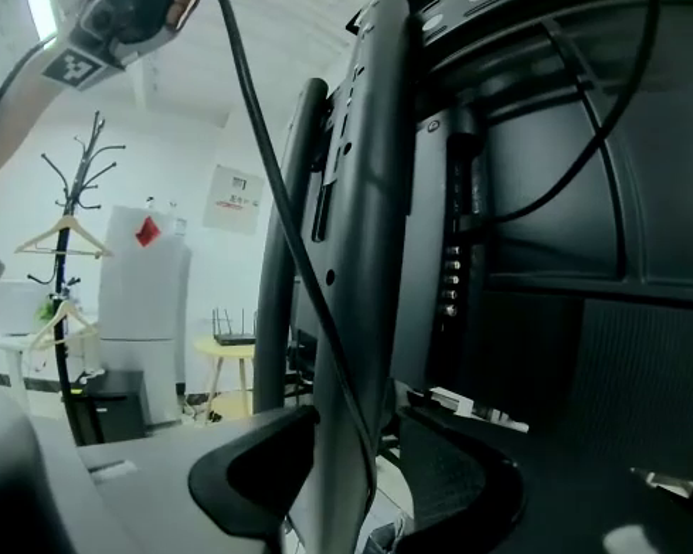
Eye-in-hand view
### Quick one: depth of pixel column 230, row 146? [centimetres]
Approx. 178 centimetres.

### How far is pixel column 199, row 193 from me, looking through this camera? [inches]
Approx. 64 inches.

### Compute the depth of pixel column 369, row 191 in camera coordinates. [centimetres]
Approx. 13 centimetres.

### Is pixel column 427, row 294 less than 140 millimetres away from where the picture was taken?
No.

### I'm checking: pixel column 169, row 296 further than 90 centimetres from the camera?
Yes.

